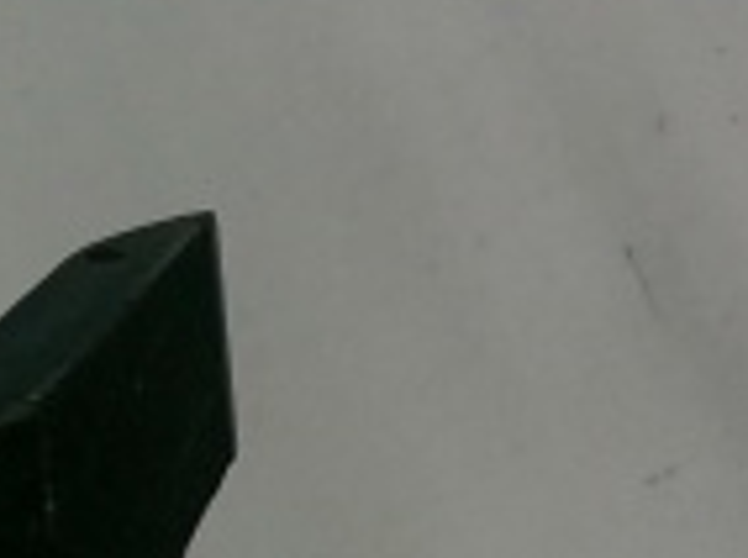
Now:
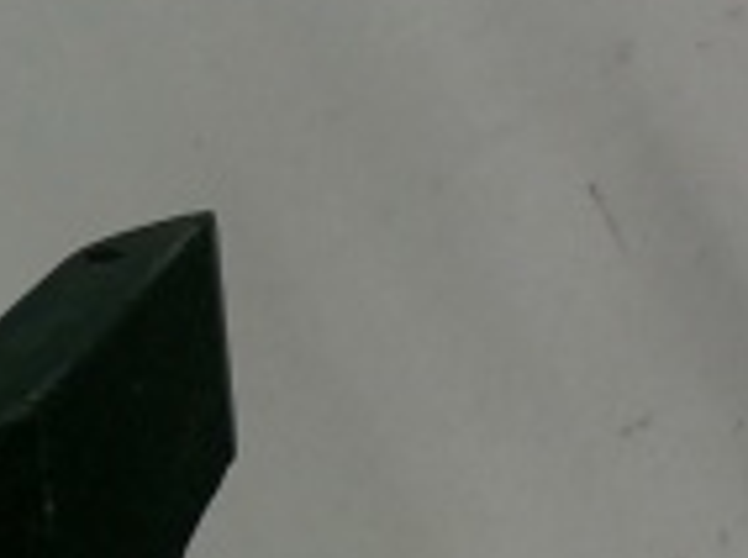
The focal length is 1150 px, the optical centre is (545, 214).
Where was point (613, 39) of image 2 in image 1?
[651, 111]
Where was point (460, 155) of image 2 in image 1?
[504, 214]
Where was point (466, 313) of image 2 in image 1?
[504, 363]
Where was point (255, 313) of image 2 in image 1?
[303, 357]
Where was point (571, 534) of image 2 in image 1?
out of view
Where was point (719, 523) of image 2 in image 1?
out of view
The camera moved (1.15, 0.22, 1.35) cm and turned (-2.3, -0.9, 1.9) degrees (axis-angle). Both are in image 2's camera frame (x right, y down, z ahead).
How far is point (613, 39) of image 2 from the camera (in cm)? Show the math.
Match in image 1: (651, 111)
Lens distortion: small
With the camera's turn undone = (651, 111) rotated by (2.3, 0.9, -1.9) degrees = (665, 60)
Parallax in x = 665 - 613 = 52 px
Pixels from centre = 665 - 545 = 120 px
Depth = (focal length × move right - pixels from centre × move ahead) / parallax = (1150 × 1.15 - 120 × 1.35) / 52 = (1322.5 - 162) / 52 = 1160.5 / 52 = 22.3 cm
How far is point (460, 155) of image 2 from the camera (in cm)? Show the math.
Match in image 1: (504, 214)
Lens distortion: small
With the camera's turn undone = (504, 214) rotated by (2.3, 0.9, -1.9) degrees = (521, 169)
Parallax in x = 521 - 460 = 61 px
Pixels from centre = 521 - 545 = -24 px
Depth = (focal length × move right - pixels from centre × move ahead) / parallax = (1150 × 1.15 - (-24) × 1.35) / 61 = (1322.5 - (-32.4)) / 61 = 1354.9 / 61 = 22.2 cm
